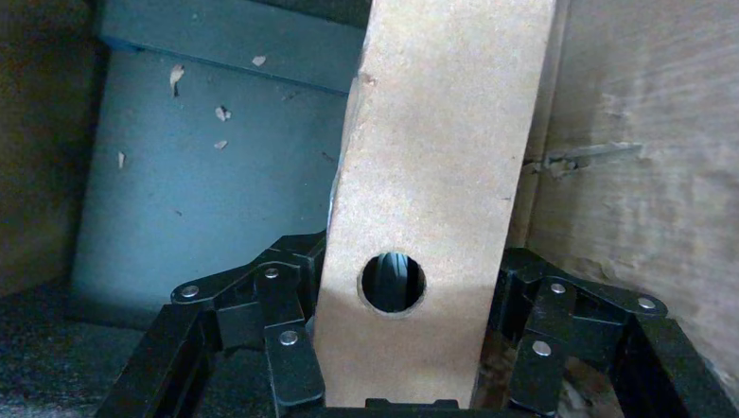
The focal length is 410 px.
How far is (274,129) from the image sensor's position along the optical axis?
265mm

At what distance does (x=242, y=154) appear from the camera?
10.46 inches

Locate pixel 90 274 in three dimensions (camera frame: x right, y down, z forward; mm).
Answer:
(-181, 43, 265)

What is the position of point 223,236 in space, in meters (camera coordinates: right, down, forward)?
(-0.096, 0.018, 0.271)

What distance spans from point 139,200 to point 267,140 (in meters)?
0.091

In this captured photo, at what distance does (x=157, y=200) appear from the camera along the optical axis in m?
0.265

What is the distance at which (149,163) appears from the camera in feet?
0.857

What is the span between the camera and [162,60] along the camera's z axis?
0.254 meters

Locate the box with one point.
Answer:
(436, 199)

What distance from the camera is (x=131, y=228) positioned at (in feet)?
0.868

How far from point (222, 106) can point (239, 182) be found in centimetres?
4.9

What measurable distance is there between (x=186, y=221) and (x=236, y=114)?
0.077 m

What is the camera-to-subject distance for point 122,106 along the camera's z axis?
256 mm

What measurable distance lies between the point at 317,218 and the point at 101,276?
0.476ft

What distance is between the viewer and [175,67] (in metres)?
0.255
